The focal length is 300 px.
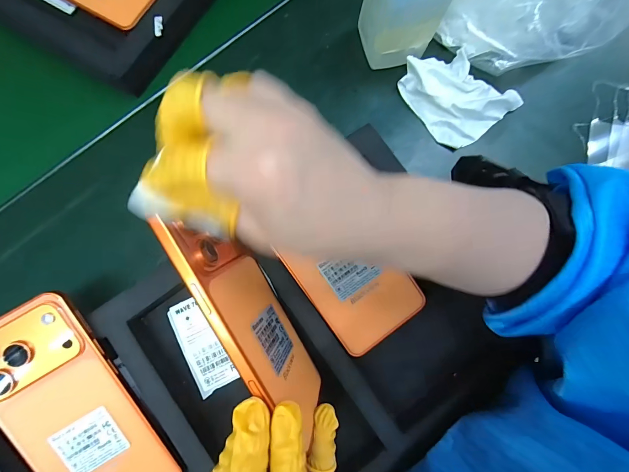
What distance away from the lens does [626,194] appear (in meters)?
0.16

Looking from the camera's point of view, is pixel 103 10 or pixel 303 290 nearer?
pixel 303 290

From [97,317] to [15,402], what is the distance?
6.9 cm

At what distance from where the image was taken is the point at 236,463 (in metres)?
0.14

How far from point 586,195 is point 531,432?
5.08 inches

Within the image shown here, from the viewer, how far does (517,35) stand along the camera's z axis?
0.26 metres

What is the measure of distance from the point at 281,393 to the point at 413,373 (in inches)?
4.79

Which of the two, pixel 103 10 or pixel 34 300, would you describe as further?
pixel 103 10

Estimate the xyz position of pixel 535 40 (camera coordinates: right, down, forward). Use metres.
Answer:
(0.185, -0.164, 0.252)

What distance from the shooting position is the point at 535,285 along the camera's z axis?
0.17m

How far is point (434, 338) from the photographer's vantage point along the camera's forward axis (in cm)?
24.3

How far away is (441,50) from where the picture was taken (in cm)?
28.7

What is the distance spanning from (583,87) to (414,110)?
0.548ft

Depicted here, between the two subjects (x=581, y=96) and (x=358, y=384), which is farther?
(x=581, y=96)

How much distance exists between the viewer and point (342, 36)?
28.4 centimetres

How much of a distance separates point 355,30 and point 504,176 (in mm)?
193

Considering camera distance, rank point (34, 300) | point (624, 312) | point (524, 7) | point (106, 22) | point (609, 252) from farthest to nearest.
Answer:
1. point (106, 22)
2. point (524, 7)
3. point (34, 300)
4. point (609, 252)
5. point (624, 312)

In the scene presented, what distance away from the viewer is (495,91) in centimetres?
28.0

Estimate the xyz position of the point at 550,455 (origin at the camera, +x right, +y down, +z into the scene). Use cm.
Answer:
(11.0, 10.2, 14.0)

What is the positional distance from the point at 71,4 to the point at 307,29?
0.23m

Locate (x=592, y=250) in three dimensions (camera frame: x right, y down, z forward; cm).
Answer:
(14.6, 0.8, 15.8)

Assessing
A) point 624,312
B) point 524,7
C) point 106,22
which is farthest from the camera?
point 106,22

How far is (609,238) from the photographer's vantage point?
0.16 m
